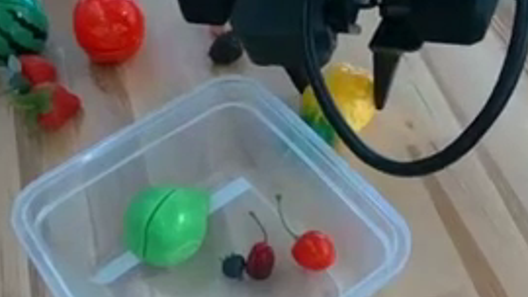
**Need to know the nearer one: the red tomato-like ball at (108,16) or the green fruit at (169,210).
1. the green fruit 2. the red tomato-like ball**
1.

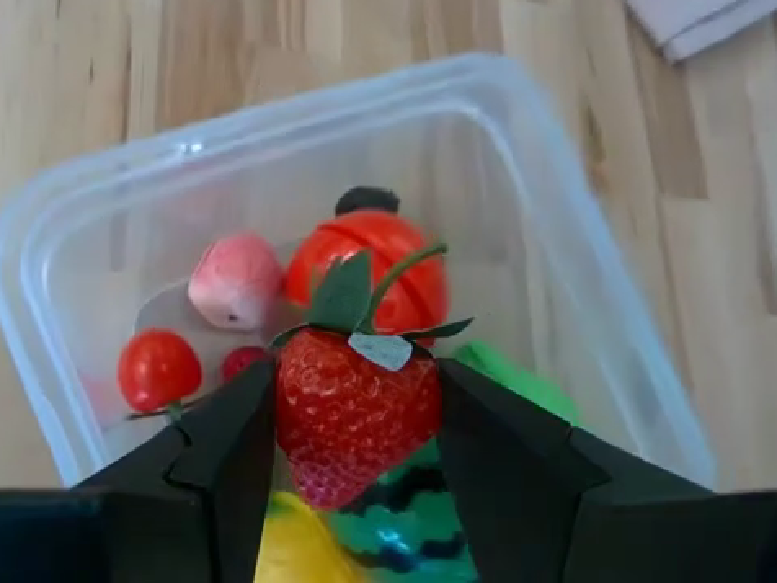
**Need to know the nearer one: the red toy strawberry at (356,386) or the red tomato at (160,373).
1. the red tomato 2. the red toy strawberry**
2.

